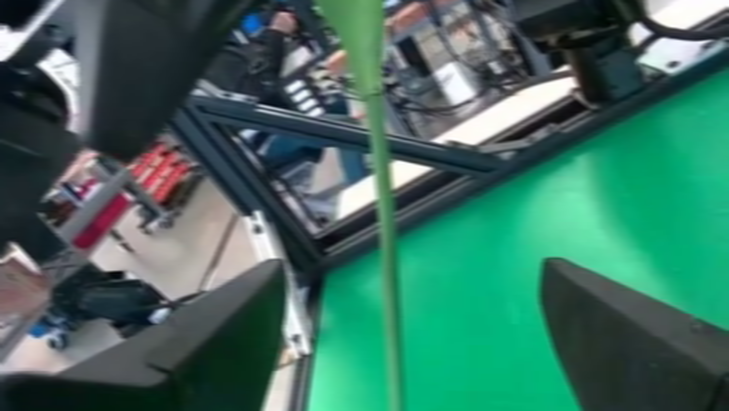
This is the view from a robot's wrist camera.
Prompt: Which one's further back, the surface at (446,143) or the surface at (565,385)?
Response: Probably the surface at (446,143).

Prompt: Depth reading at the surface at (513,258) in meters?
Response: Approximately 0.372 m.

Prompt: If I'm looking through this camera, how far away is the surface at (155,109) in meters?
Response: Maybe 0.099 m.

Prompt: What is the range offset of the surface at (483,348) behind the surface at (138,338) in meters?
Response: About 0.254 m.

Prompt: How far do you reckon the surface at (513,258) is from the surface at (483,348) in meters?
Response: I get 0.085 m.

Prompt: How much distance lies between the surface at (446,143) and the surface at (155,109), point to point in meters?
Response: Roughly 0.395 m in a straight line.

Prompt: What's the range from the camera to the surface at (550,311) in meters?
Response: Its depth is about 0.105 m.

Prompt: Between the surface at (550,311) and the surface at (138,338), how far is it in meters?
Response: approx 0.084 m

